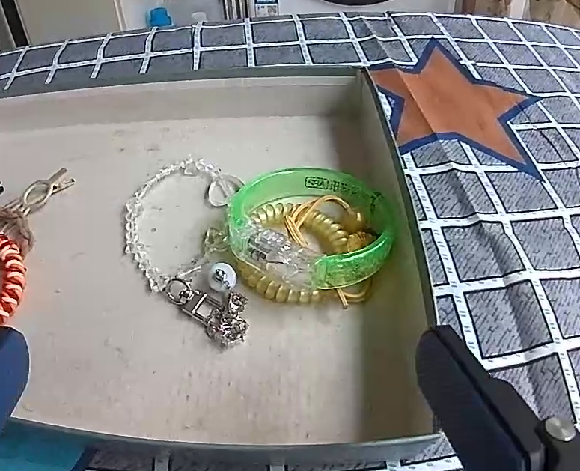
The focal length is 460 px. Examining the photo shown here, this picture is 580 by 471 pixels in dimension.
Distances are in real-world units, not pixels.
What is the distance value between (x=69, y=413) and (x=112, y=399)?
19 millimetres

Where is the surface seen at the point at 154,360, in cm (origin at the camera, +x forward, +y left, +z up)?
(17.9, 5.4, -5.2)

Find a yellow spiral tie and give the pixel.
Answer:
[292,280]

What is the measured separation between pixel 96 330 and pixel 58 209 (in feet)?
0.28

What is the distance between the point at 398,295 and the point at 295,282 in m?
0.04

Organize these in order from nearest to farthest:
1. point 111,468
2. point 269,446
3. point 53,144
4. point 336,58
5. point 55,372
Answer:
point 269,446, point 111,468, point 55,372, point 53,144, point 336,58

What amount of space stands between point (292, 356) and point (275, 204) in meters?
0.07

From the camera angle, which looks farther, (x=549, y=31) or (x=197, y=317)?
(x=549, y=31)

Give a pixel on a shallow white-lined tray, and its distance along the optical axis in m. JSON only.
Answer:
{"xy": [307, 369], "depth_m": 0.179}

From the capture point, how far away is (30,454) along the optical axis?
0.15 metres

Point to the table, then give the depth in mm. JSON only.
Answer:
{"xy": [569, 213], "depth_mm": 232}

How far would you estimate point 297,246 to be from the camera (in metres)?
0.18

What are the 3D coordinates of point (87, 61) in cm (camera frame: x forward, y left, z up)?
(34.1, 16.8, 14.7)

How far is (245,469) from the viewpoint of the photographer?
0.505ft

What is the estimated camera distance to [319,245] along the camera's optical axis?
214 millimetres

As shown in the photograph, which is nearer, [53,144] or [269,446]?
[269,446]

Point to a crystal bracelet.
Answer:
(150, 213)

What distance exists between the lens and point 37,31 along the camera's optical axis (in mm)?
896

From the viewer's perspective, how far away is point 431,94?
30.2cm

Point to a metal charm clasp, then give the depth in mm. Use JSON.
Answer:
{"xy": [210, 302], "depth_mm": 193}

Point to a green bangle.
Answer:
(311, 228)

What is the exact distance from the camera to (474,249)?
8.57 inches

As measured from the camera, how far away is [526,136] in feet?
0.91
